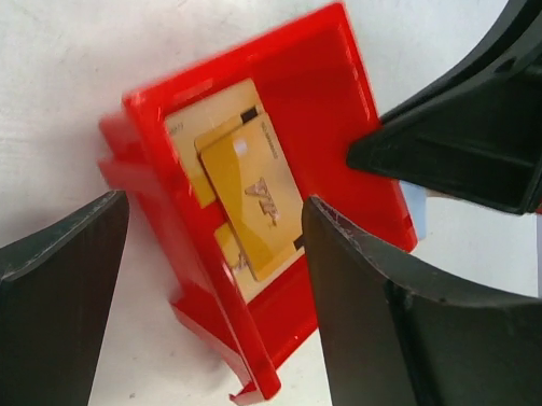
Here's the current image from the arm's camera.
What lateral direction in this image must the red plastic bin at 305,67 travel to become aligned with the gripper?
(1) right
(2) left
Answer: (2)
Straight-line check: does the gold credit card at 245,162 lie more than 20 centimetres from the fingertips?
(1) Yes
(2) No
Answer: (2)
To head to the gold credit card, should the red plastic bin at 305,67 move down or up in the image?
(1) up
(2) down
Answer: (2)
Moving forward 20 centimetres, would the gripper's fingertips go farther than the red plastic bin at 305,67?
(1) No
(2) Yes
Answer: (2)
